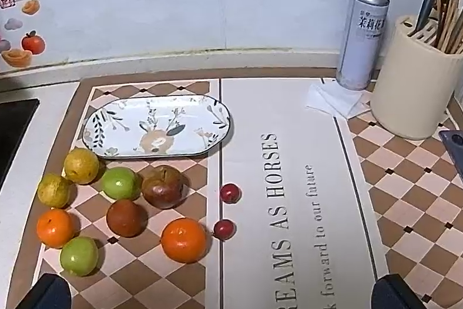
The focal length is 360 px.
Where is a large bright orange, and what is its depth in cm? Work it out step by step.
Location: (185, 236)
Edges: (160, 240), (207, 240)
Apparent span = 207 - 160 = 47 px
Real span ≈ 6.5 cm
Distance = focal length * real span / apparent span = 360 * 6.5 / 47 = 49.8 cm
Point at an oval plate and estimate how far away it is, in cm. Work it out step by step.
Location: (179, 125)
Edges: (83, 131), (230, 123)
Apparent span = sqrt((230 - 83)^2 + (131 - 123)^2) = 147 px
Real span ≈ 27.9 cm
Distance = focal length * real span / apparent span = 360 * 27.9 / 147 = 68.3 cm
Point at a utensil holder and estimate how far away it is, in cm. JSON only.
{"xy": [417, 79], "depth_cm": 55.0}
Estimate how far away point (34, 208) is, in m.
0.574
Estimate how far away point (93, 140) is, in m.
0.646
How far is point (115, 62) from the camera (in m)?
0.771
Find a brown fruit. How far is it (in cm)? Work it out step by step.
Location: (127, 218)
Edges: (110, 207), (142, 231)
Apparent span = sqrt((142 - 110)^2 + (231 - 207)^2) = 40 px
Real span ≈ 5.9 cm
Distance = focal length * real span / apparent span = 360 * 5.9 / 40 = 53.1 cm
